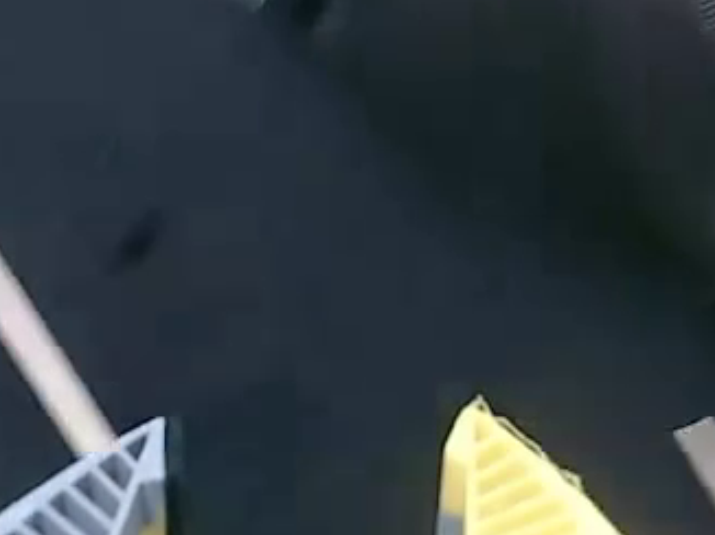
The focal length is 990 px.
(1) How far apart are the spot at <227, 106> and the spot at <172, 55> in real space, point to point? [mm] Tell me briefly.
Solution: Looks like 37 millimetres.
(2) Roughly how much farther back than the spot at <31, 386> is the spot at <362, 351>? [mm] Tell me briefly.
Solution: Roughly 61 millimetres.
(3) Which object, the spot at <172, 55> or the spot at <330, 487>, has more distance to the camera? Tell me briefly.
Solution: The spot at <172, 55> is the more distant one.
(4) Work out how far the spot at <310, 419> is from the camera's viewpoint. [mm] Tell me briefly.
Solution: I'd say 338 millimetres.
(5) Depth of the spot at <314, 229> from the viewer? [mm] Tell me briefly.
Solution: Its depth is about 403 millimetres.
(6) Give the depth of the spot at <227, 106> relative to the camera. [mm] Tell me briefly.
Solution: Close to 435 millimetres.
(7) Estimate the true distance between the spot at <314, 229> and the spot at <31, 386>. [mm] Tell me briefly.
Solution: Best guess: 139 millimetres.
